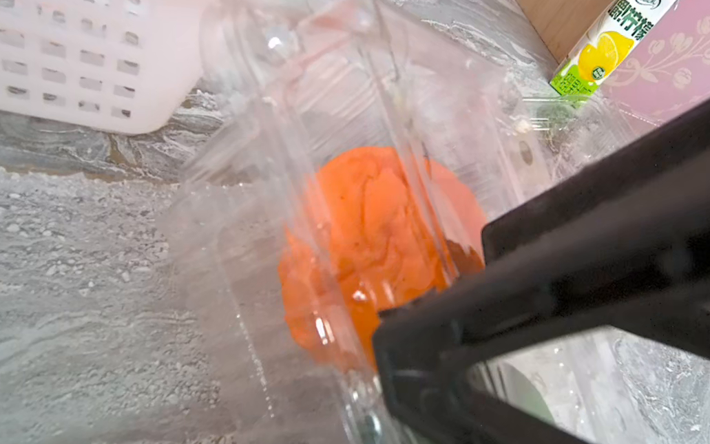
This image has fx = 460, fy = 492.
Compute the depth of point (x=25, y=299) in camera coordinates. Measure in millimetres. Answer: 167 mm
Compute the depth of point (x=633, y=425) in camera coordinates. Measure in millimetres. Answer: 252 mm
Compute the depth of point (x=87, y=152) in camera coordinates. Measure in millimetres. Answer: 211 mm
